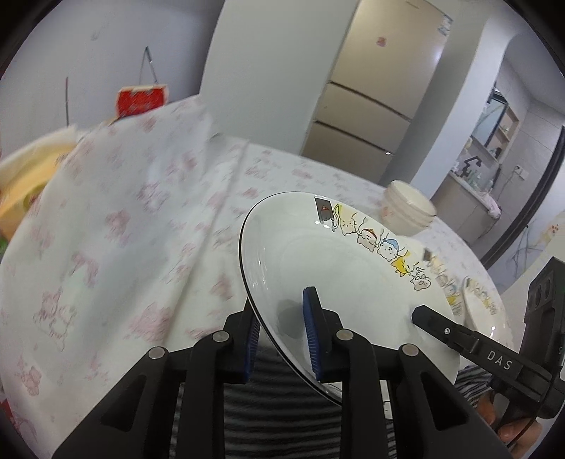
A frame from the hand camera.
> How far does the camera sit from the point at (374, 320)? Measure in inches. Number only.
6.4
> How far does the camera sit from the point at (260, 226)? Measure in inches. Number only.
6.1
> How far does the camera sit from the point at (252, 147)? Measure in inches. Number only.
19.9
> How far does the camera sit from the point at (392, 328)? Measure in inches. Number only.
6.3
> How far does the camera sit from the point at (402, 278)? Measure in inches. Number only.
8.0
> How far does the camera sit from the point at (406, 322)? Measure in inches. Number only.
6.6
